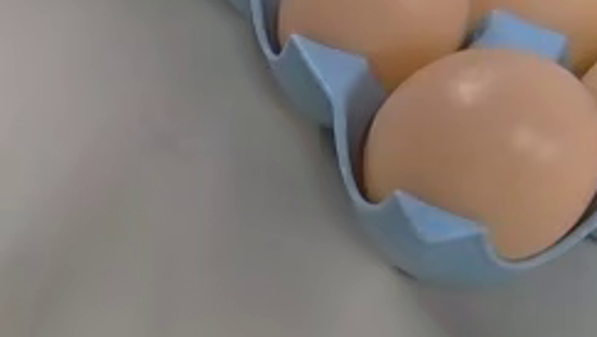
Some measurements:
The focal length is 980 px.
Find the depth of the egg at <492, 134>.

16.9 centimetres.

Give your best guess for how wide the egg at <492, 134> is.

4.0 centimetres or so.

